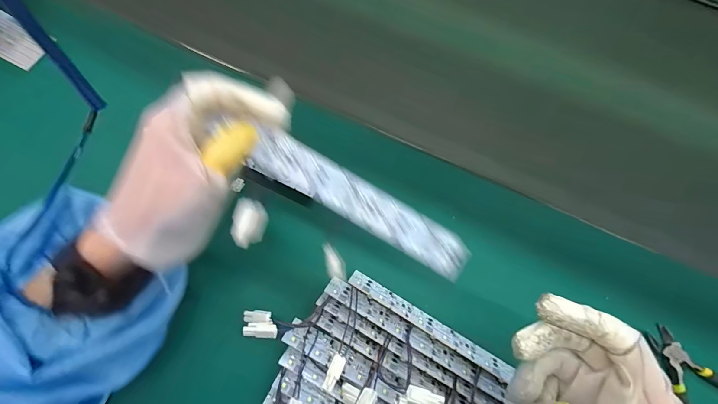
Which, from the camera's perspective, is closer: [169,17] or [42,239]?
[42,239]

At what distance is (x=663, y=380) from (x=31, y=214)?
41.5 centimetres

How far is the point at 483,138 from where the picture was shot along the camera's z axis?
0.580 metres

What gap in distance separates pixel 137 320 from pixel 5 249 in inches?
3.78

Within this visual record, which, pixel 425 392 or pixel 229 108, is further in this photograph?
pixel 425 392

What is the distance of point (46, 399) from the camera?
0.214 m

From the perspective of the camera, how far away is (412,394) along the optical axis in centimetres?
23.4

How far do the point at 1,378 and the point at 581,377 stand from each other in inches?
14.10

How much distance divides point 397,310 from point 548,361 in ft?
0.388

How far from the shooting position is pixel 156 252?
0.207 m

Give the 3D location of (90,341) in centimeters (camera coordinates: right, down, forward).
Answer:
(-17.8, 9.2, 21.9)

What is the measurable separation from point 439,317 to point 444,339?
0.756 metres

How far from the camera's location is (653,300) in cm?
62.6

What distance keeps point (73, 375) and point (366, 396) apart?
7.54 inches

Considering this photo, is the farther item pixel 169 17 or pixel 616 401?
pixel 169 17

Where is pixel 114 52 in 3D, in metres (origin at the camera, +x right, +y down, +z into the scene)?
(-0.409, -0.250, 0.551)

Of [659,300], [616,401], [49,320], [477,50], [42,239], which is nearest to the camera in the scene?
[616,401]

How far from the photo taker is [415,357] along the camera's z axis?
0.924 ft

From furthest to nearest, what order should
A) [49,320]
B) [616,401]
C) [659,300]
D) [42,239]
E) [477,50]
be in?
[659,300] > [477,50] > [42,239] > [49,320] > [616,401]

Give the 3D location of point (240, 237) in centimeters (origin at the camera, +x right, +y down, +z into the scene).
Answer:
(-8.2, 2.4, 22.7)

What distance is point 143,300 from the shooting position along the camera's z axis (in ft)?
0.782

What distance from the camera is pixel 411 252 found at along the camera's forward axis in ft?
0.741

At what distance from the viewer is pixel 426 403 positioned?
8.98 inches
